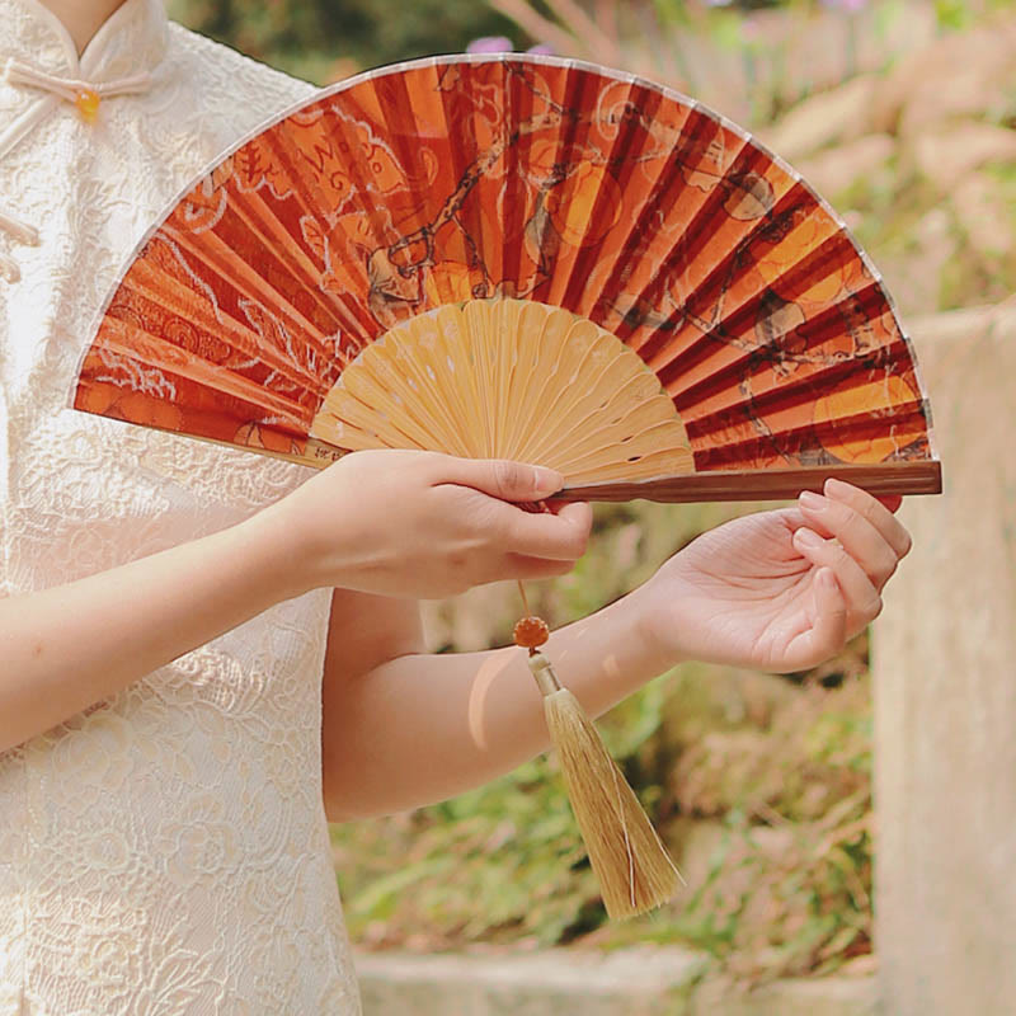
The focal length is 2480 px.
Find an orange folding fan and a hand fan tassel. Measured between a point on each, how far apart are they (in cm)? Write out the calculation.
Orange folding fan: pixel (525, 315), depth ≈ 98.9 cm
Hand fan tassel: pixel (601, 794), depth ≈ 96.1 cm
Gap across the image ≈ 19.0 cm
Depth gap = 98.9 - 96.1 = 2.8 cm
Total distance = sqrt(gap across the image^2 + depth gap^2) = sqrt(19.0^2 + 2.8^2) = 19.2 cm
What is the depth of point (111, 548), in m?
0.94
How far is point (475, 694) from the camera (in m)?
1.03
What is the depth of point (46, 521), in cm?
92.5
